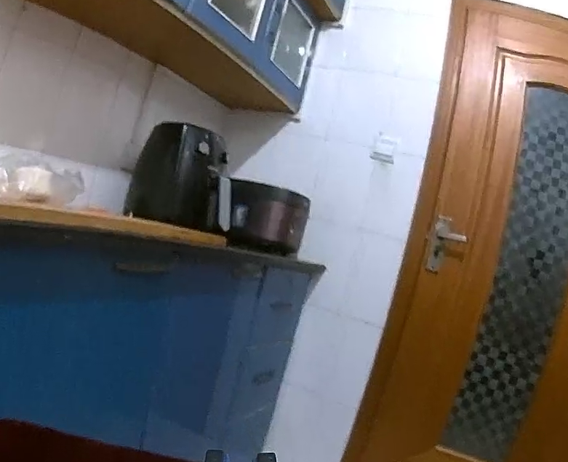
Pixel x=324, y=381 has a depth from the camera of 149.4 cm.
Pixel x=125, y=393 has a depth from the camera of 77.3 cm.
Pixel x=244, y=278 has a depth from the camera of 110.6 cm.
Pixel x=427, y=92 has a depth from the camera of 148.0 cm.
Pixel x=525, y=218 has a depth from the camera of 130.3 cm.
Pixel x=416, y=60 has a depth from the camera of 150.6 cm.
